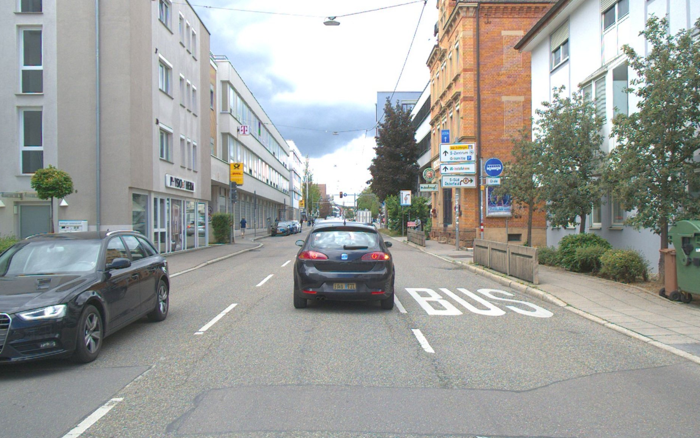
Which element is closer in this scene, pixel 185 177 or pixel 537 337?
pixel 537 337

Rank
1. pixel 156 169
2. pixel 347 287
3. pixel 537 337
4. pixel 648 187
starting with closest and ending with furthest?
pixel 537 337 < pixel 347 287 < pixel 648 187 < pixel 156 169

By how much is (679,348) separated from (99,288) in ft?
23.6

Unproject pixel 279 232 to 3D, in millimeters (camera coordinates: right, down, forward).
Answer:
(-7007, 1309, 61184)

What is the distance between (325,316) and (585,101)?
12.7 metres

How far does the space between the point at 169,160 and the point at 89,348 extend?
2084 centimetres

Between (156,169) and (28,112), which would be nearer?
(28,112)

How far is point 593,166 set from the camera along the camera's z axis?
16.7m

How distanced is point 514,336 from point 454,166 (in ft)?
72.4

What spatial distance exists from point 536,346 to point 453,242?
25.8m

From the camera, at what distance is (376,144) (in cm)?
6979

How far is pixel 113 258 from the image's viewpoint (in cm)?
1029

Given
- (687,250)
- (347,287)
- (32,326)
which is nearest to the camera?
(32,326)

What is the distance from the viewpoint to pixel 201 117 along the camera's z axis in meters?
32.9

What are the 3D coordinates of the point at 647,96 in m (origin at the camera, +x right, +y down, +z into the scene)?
(6.21, -2.43, 12.63)

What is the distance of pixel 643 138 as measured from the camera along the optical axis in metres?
12.5

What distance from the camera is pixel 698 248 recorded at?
1033 centimetres

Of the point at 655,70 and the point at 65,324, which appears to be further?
the point at 655,70

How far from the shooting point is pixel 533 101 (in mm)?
25671

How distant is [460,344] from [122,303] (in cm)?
442

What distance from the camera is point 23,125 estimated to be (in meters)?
22.0

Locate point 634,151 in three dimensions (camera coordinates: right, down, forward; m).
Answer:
(6.39, -1.45, 13.62)

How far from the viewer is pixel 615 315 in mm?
9882
